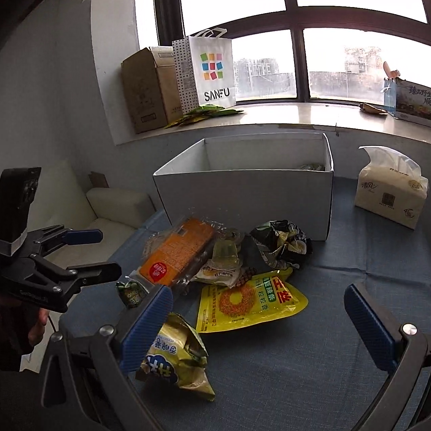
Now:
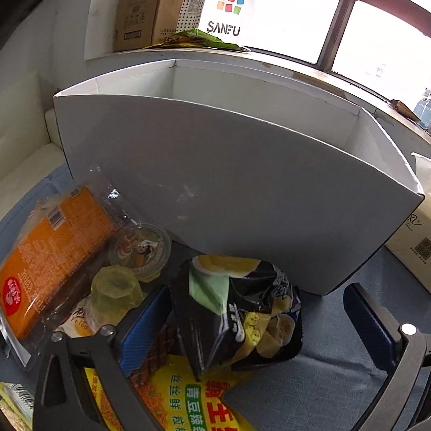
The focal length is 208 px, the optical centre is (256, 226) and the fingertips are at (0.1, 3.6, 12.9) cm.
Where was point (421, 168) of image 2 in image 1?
[371, 153]
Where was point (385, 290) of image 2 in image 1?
[367, 232]
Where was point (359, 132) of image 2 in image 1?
[325, 149]
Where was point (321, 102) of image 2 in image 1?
[299, 140]
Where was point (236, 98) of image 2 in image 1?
[250, 154]
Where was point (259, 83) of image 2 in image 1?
[259, 141]
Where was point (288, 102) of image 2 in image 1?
[281, 147]
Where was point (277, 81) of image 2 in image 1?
[269, 136]
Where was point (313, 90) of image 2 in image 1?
[293, 134]
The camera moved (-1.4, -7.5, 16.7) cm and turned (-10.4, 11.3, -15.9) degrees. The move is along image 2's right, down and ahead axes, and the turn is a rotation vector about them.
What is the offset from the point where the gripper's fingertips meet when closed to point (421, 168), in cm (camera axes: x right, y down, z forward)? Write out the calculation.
Same point in image 1: (371, 153)
Lens distortion: too large to triangulate
Estimated depth ≈ 19.3 cm
Right of the camera ≈ 20.7 cm
Down from the camera ≈ -7.2 cm
Offset = (right, down, depth) - fingertips = (20.7, -7.2, 19.3) - (0.1, 3.6, 12.9) = (20.6, -10.8, 6.4) cm
Between the fingers? no
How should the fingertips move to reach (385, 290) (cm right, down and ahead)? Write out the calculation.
Same point in image 1: (367, 232)
Lens distortion: too large to triangulate
Estimated depth ≈ 18.3 cm
Right of the camera ≈ 13.7 cm
Down from the camera ≈ 6.8 cm
Offset = (right, down, depth) - fingertips = (13.7, 6.8, 18.3) - (0.1, 3.6, 12.9) = (13.6, 3.2, 5.4) cm
Between the fingers? no
